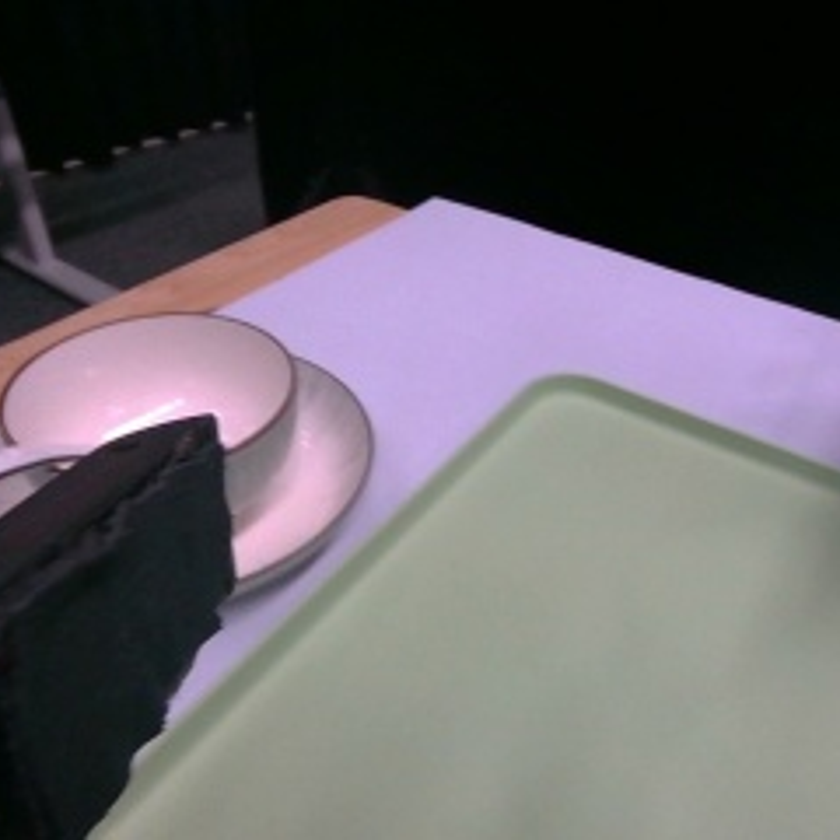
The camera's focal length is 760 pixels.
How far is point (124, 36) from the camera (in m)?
2.12
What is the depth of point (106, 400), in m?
0.34
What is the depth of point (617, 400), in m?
0.45
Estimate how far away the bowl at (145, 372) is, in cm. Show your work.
Real size ≈ 11.7 cm
Edge pixels: (42, 352), (292, 441)
Apparent size = sqrt((292 - 42)^2 + (441 - 352)^2) = 265 px
Depth = focal length * real size / apparent size = 760 * 11.7 / 265 = 33.6 cm
